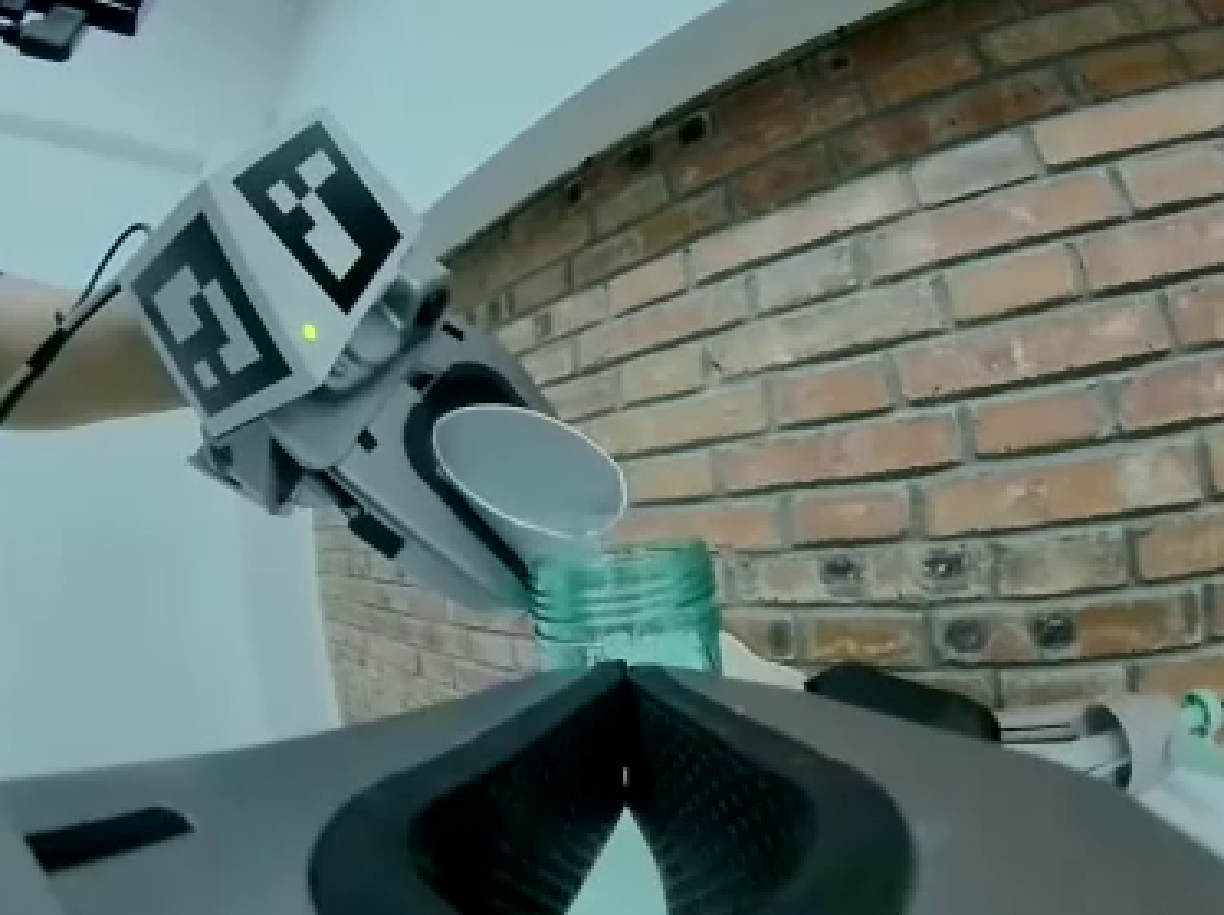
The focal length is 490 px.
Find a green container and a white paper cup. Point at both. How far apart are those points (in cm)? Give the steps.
Green container: at (631, 601), depth ≈ 14.7 cm
White paper cup: at (552, 493), depth ≈ 21.5 cm
Gap across the image ≈ 4.2 cm
Depth gap = 21.5 - 14.7 = 6.8 cm
Total distance = √(gap across the image² + depth gap²) = √(4.2² + 6.8²) = 8.0 cm
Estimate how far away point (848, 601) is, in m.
0.423
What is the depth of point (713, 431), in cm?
51.3
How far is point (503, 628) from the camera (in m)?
0.696
